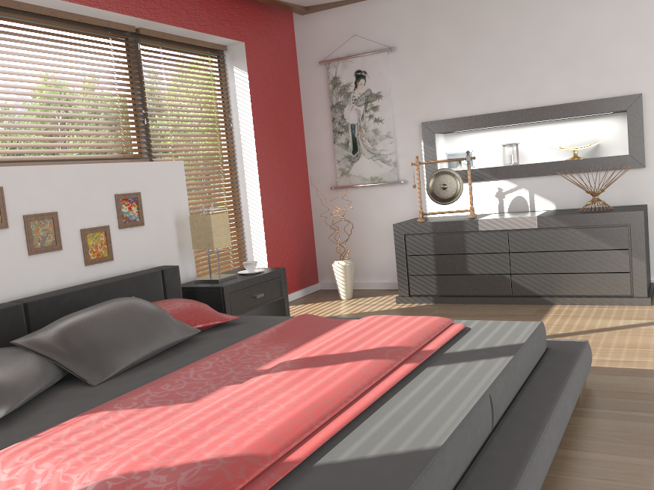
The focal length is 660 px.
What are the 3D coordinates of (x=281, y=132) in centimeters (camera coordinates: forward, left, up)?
(556, 38, 95)

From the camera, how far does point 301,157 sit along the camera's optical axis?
584 cm

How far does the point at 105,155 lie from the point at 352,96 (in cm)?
232

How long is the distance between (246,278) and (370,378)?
6.96 feet

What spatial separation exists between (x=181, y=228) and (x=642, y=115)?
3236 mm

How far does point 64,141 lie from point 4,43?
59cm

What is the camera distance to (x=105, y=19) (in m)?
4.07

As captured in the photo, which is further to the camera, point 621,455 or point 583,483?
point 621,455

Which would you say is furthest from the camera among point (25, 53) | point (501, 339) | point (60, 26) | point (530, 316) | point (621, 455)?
point (530, 316)

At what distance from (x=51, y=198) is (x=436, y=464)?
257cm

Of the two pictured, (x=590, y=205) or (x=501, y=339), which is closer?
(x=501, y=339)

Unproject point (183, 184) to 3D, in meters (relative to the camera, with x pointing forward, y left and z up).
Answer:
(4.29, 0.93, 0.39)

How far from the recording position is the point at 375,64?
5483 mm

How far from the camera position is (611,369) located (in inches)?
121

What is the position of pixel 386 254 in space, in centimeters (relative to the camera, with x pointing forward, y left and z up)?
(568, -51, -8)

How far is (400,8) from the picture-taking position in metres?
5.34

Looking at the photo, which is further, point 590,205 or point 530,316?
point 590,205

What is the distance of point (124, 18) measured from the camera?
4.10 m

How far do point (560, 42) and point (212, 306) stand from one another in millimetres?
3117

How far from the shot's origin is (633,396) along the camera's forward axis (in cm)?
272

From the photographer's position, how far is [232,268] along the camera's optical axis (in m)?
5.29

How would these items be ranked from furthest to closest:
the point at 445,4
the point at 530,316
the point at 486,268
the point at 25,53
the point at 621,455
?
the point at 445,4 > the point at 486,268 > the point at 530,316 > the point at 25,53 > the point at 621,455

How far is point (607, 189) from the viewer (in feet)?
15.8
